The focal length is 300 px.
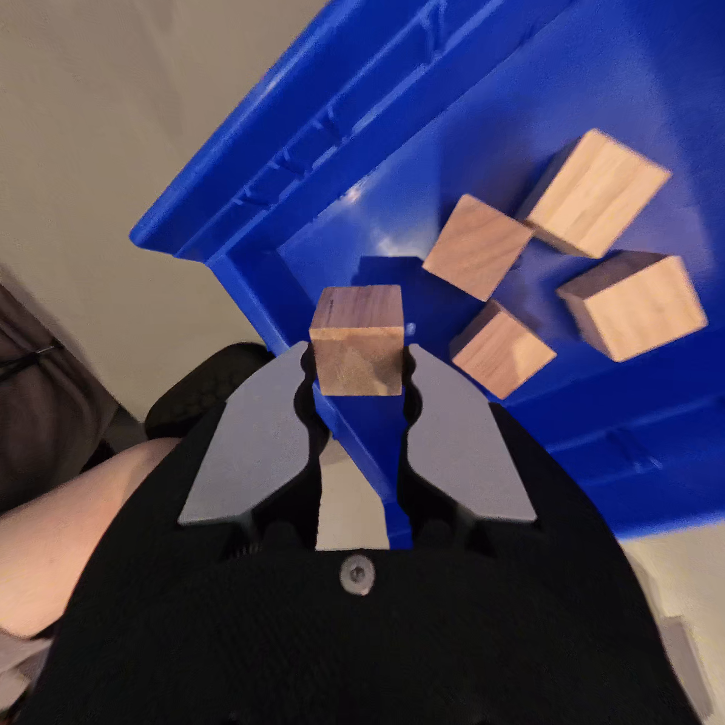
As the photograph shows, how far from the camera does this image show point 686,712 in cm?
4.0

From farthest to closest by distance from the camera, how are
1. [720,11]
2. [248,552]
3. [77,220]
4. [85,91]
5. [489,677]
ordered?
1. [77,220]
2. [85,91]
3. [720,11]
4. [248,552]
5. [489,677]

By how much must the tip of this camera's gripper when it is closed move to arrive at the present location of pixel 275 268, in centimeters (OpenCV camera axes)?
(-5.8, -5.8, 6.2)

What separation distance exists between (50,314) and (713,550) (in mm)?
597

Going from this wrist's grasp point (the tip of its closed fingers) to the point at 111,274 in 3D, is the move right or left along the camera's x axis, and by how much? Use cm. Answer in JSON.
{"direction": "left", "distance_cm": 21.0}

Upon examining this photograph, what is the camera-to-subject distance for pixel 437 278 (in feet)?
0.66

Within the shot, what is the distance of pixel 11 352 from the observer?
32.1 cm

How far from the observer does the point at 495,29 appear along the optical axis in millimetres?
125

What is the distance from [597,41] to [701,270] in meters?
0.13

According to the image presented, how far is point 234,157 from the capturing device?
0.11 meters

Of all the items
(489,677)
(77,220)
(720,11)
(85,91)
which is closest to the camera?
(489,677)

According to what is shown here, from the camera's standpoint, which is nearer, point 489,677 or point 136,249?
point 489,677

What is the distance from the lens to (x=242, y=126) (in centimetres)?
10.1

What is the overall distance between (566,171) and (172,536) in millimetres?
189

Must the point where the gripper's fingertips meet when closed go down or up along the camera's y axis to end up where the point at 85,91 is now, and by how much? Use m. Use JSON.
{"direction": "up", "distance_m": 0.175}

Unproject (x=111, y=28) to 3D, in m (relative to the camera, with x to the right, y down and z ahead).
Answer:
(-0.154, -0.205, 0.187)

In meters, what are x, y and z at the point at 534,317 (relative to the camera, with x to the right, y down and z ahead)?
(0.111, -0.029, 0.196)

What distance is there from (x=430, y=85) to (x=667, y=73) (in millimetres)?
114

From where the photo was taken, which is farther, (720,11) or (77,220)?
(77,220)

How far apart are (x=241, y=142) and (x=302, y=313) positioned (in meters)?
0.11

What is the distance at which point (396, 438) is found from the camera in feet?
0.81

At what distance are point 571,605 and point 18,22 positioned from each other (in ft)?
1.29

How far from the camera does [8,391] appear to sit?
309 mm

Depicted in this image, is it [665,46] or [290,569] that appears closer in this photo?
[290,569]

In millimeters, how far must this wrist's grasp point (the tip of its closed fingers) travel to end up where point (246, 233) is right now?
91

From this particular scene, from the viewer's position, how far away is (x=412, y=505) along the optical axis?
2.91 inches

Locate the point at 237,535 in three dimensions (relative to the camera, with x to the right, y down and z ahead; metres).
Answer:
(-0.025, 0.035, 0.062)
